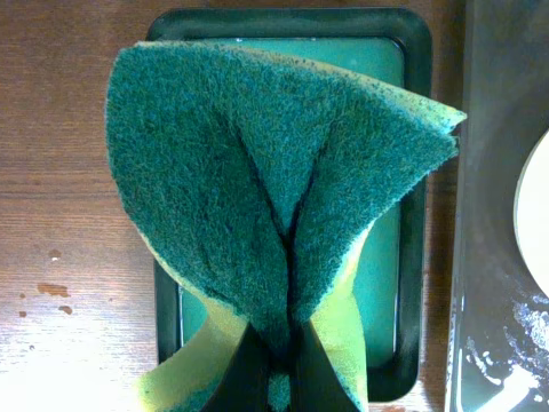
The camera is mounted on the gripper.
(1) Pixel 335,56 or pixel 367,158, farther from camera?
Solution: pixel 335,56
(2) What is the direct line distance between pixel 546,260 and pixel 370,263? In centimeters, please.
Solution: 14.0 centimetres
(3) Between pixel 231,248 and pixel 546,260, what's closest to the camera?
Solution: pixel 231,248
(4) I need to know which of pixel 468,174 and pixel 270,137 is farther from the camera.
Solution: pixel 468,174
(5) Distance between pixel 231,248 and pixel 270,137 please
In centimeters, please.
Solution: 2.5 centimetres
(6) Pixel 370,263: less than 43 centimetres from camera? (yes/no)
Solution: yes
